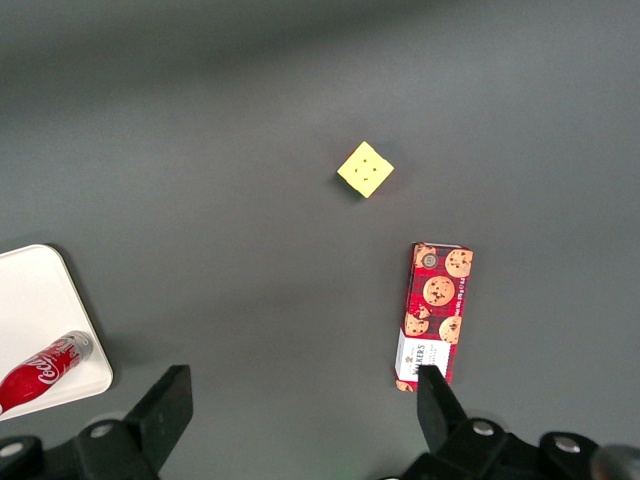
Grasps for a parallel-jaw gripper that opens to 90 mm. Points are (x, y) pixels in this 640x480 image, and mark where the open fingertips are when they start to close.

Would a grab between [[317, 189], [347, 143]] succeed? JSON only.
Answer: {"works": false, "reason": "slips"}

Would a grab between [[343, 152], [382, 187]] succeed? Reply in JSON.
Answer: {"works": true}

